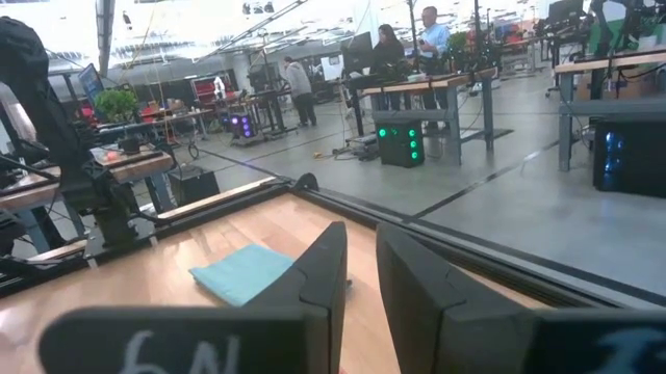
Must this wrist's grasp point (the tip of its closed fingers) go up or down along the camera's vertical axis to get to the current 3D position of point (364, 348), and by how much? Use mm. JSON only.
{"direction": "down", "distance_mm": 135}

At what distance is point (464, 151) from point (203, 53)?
3.815m

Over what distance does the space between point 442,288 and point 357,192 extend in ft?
10.249

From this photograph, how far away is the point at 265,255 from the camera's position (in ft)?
1.704

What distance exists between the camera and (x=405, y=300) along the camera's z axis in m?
0.077

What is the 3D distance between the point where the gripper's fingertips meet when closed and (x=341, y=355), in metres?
0.246

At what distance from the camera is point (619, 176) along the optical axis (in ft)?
7.556

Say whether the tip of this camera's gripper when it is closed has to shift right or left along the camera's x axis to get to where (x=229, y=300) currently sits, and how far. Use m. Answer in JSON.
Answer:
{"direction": "left", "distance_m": 0.137}

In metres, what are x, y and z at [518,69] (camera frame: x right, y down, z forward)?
(2.605, -1.618, 4.640)

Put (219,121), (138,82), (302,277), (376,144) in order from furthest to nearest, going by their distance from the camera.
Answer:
1. (219,121)
2. (138,82)
3. (376,144)
4. (302,277)

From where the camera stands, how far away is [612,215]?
6.589ft

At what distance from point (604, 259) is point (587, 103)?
4.992ft

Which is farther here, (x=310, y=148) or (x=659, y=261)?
(x=310, y=148)

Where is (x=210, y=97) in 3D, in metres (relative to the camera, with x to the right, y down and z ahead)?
(-1.807, -1.323, 5.029)

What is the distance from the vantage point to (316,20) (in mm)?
4984

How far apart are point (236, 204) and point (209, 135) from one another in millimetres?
4827

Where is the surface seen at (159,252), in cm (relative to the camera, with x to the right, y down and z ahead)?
(-32.3, 12.7, 62.9)

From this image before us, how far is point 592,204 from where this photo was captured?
218.1 centimetres

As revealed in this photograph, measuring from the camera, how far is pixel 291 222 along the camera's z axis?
639mm

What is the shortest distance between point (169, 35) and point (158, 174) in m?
3.433

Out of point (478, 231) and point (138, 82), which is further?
point (138, 82)

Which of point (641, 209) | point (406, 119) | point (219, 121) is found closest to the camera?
point (641, 209)

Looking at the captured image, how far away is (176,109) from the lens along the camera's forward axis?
15.934 ft

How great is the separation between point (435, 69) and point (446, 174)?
1.091 metres

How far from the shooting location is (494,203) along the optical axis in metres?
2.457

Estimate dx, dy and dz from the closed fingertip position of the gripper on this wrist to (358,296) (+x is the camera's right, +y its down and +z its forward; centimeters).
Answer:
(2.1, 11.1, 28.0)

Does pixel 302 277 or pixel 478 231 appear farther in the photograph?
pixel 478 231
